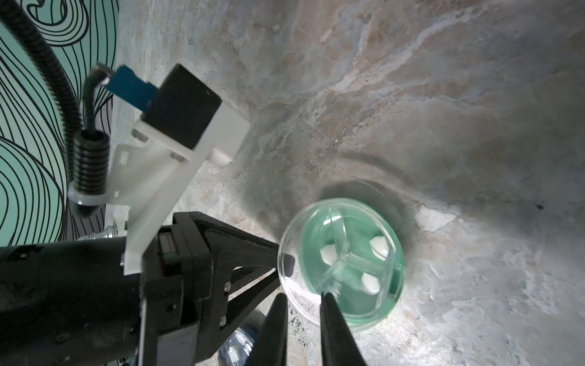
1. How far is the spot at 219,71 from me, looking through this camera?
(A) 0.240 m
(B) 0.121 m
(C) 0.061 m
A
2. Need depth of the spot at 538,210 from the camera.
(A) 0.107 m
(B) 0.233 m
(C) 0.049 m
A
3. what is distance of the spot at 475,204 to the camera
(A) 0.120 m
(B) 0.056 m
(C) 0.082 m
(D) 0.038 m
A
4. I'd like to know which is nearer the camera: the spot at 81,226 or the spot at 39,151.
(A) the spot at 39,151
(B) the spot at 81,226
A
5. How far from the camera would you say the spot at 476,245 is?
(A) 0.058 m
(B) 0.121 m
B
